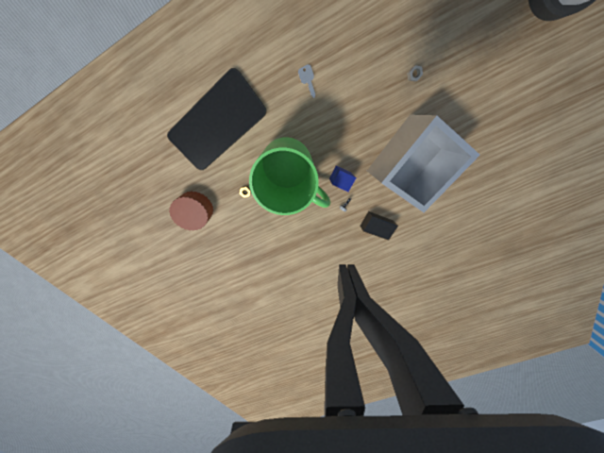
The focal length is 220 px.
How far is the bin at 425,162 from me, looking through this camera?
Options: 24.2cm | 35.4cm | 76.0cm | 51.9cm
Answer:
35.4cm
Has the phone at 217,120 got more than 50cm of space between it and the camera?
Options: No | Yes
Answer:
No
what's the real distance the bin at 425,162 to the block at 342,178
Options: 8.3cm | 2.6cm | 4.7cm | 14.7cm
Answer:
14.7cm
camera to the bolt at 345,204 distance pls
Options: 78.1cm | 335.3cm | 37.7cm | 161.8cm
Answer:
37.7cm
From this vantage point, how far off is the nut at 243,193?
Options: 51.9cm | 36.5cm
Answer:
36.5cm
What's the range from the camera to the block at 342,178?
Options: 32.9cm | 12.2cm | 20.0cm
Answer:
32.9cm
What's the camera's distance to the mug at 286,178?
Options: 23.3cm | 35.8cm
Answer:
35.8cm
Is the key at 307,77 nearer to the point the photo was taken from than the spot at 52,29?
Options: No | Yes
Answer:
Yes
